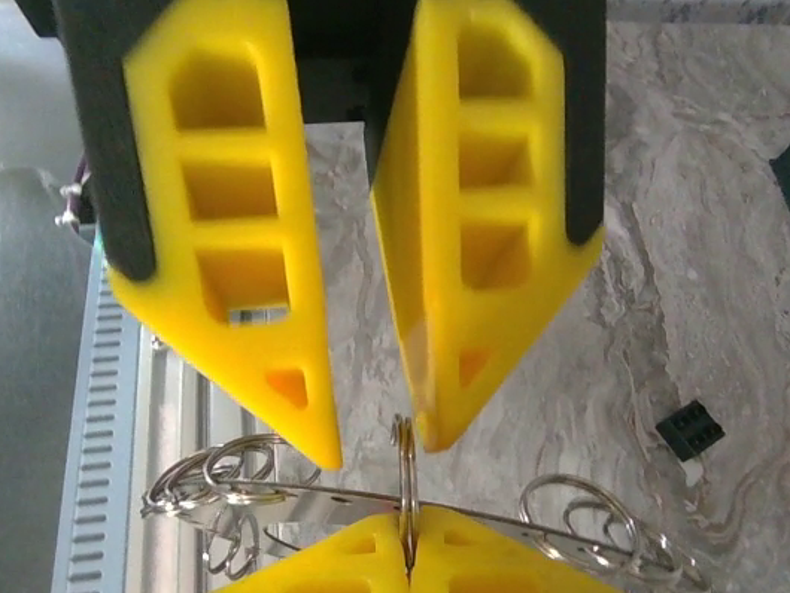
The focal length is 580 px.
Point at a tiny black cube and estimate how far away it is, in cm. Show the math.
Position in the image: (689, 429)
Opposite edges: (669, 445), (709, 416)
Size in pixels = sqrt((709 - 669)^2 + (445 - 416)^2) = 49 px
Actual size ≈ 3.5 cm
Depth = focal length * actual size / size in pixels = 580 * 3.5 / 49 = 41.4 cm
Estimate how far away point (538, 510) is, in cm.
38.9
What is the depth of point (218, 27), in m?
0.069
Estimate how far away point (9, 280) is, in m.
0.426
